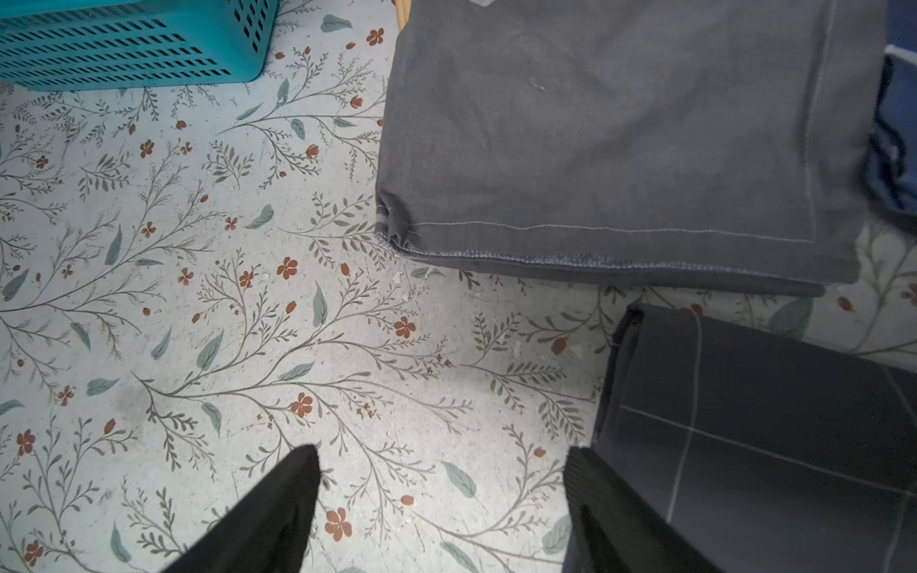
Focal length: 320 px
1. How far does the arm still need to advance before the fingertips are even with the grey cloth at [632, 142] in m? Roughly is fine. Just the number.
0.15
